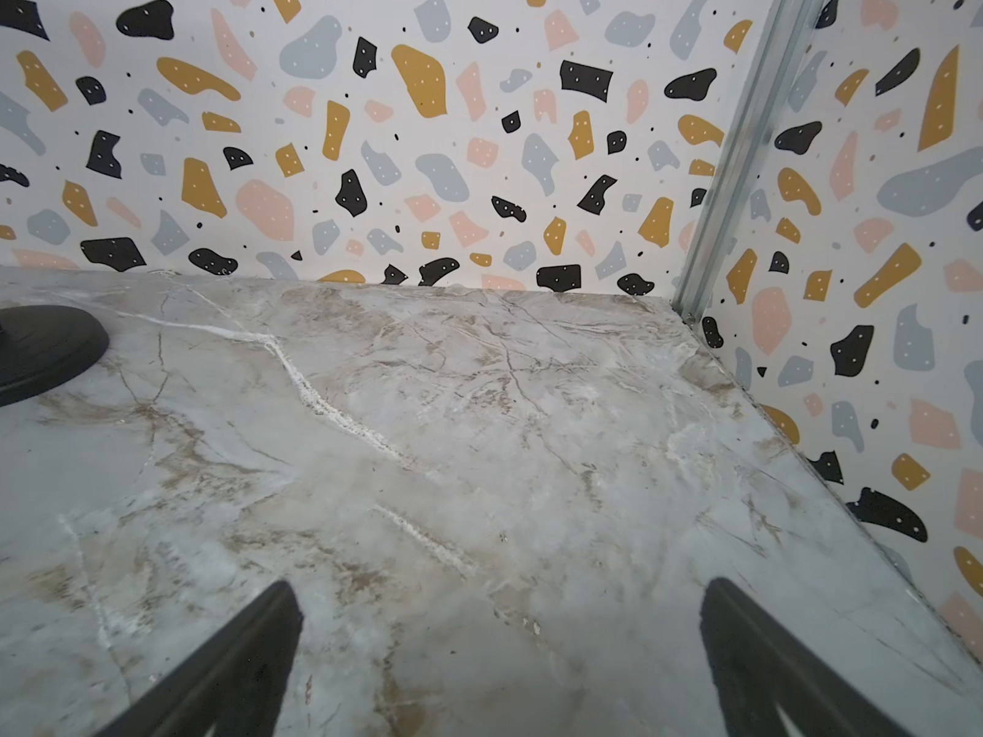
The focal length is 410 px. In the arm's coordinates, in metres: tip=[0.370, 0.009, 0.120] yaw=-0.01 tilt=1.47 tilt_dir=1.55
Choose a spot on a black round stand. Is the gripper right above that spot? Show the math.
Black round stand: pixel (16, 362)
Spot straight below the gripper: below the image
Error right in the image ≈ -0.322 m
Error up in the image ≈ 0.189 m
Image right, in the arm's axes = (cos(yaw), sin(yaw)) = (cos(-0.01), sin(-0.01)) = (1.000, -0.010)
Image up, in the arm's axes = (-sin(yaw), cos(yaw)) = (0.010, 1.000)
Move = error right × image right + error up × image up = -0.322 × (1.000, -0.010) + 0.189 × (0.010, 1.000) = (-0.320, 0.192) m
Goal = tip + move = (0.370, 0.009) + (-0.320, 0.192) = (0.050, 0.201) m
Length of the move = √((-0.320)² + 0.192²) = 0.373 m
Lined up (within 0.02 m)? 0.373 ≥ 0.02, so no
